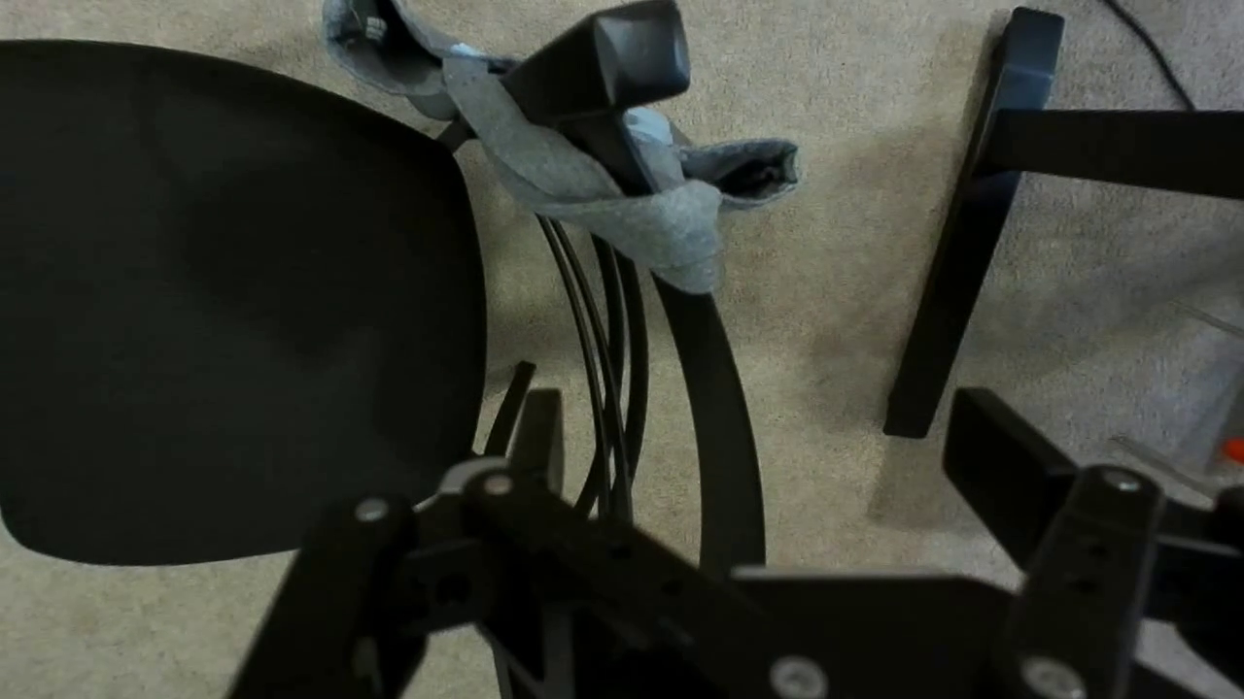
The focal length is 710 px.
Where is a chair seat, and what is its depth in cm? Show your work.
Location: (244, 270)
Edge pixels: (242, 66), (242, 555)
Size in the image = 555 - 66 = 489 px
Actual size: about 43.4 cm
Depth = focal length * actual size / size in the image = 710 * 43.4 / 489 = 63.0 cm
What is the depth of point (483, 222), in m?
1.06
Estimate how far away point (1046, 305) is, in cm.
121.7
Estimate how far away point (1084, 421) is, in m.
1.30
